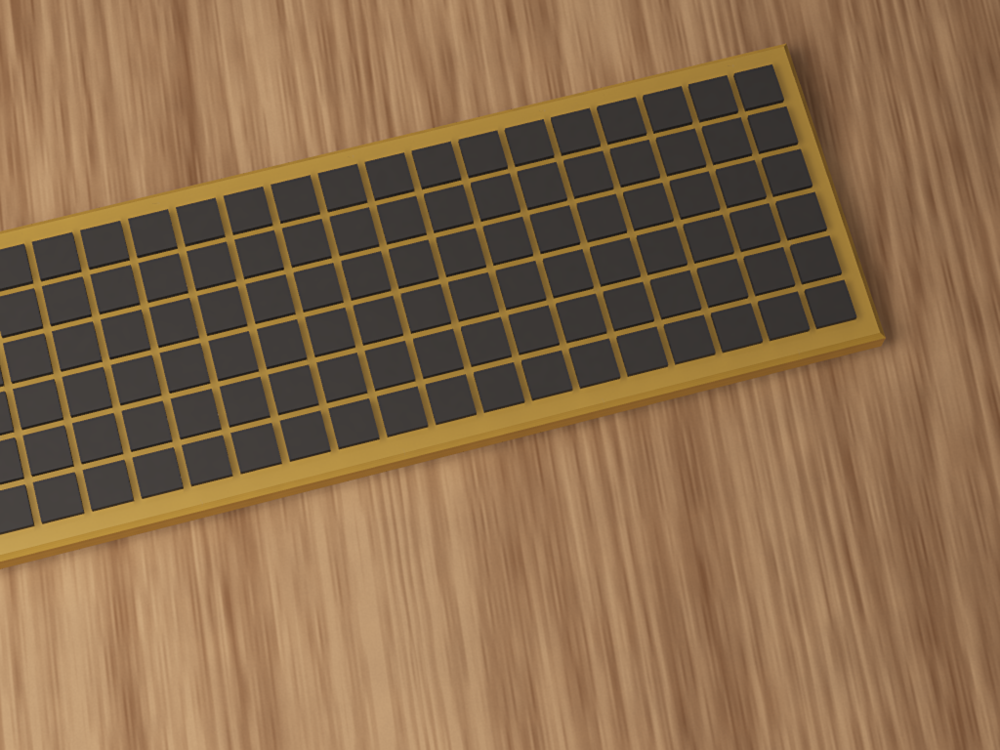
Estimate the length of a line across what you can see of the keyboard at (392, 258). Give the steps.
Real size ≈ 13.1 cm
Opposite edges: (364, 145), (443, 456)
Size in pixels = √((443 − 364)² + (456 − 145)²) = 321 px
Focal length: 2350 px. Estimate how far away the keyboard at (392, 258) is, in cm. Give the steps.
Depth = focal length × real size ÷ size in pixels = 2350 × 13.1 ÷ 321 = 95.9 cm
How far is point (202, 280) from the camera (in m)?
0.91
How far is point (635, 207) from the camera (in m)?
0.92
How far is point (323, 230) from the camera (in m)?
0.91
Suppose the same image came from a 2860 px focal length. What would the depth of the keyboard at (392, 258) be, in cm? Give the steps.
Depth = focal length × real size ÷ size in pixels = 2860 × 13.1 ÷ 321 = 116.7 cm
